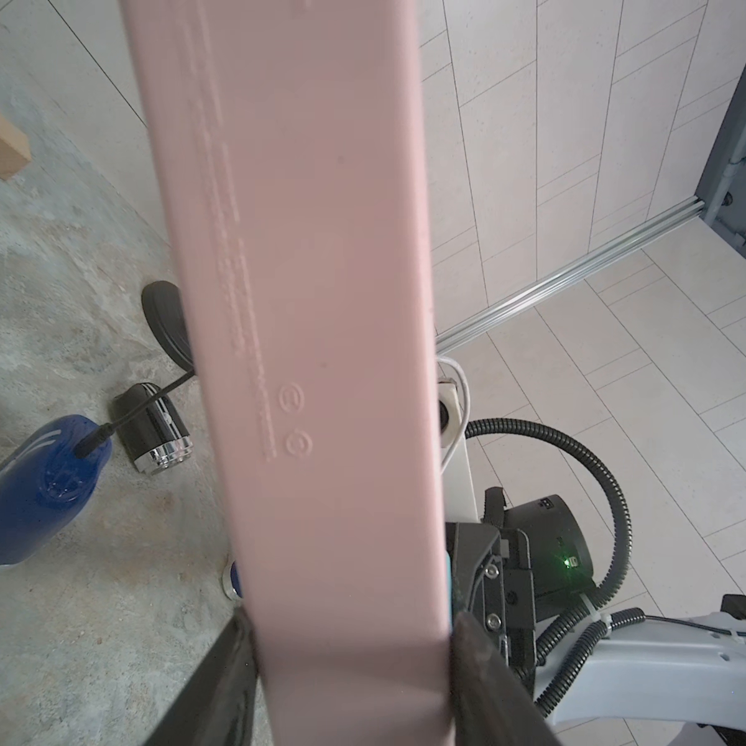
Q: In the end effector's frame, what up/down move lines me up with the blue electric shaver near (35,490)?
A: down 3.8 centimeters
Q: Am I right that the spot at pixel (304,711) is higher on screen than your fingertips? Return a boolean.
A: false
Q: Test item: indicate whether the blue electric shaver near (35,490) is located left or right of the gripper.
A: left
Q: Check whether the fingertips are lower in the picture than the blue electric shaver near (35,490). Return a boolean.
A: true
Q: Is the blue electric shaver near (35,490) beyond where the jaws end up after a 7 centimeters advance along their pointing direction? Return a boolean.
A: true
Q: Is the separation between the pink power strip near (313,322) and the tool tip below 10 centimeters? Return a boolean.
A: true
